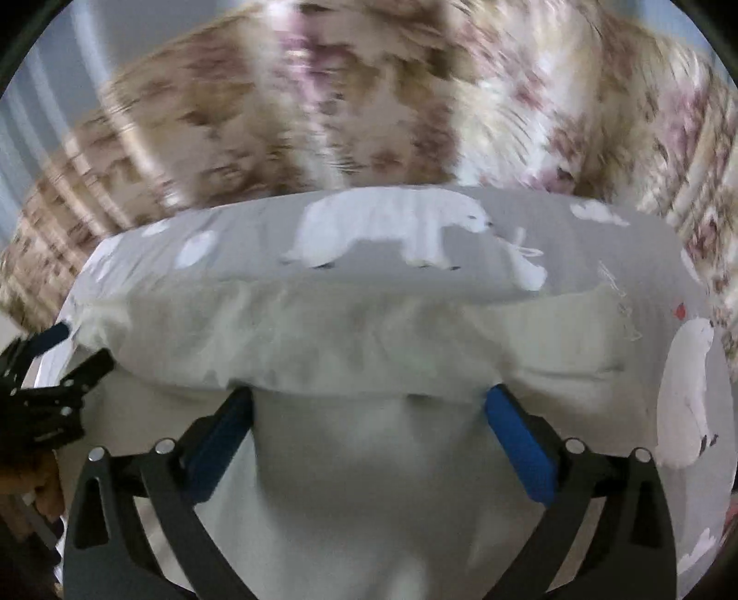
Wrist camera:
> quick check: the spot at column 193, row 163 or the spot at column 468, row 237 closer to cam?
The spot at column 468, row 237.
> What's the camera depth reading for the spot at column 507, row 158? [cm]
28.5 centimeters.
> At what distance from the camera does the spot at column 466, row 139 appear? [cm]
31.0 centimeters.
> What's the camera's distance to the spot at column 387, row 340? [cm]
14.3 centimeters.
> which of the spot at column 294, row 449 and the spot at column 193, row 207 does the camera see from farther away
The spot at column 193, row 207.
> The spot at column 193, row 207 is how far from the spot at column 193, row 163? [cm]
6.8 centimeters.
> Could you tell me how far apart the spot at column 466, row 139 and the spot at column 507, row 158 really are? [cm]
6.2 centimeters.
